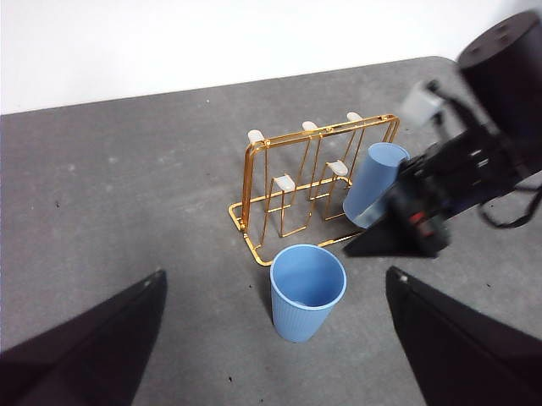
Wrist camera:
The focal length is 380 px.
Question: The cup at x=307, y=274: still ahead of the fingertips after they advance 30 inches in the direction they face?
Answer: No

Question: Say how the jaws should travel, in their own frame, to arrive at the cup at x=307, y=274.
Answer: Go 1.5 inches right, 6.9 inches down and 11.6 inches forward.

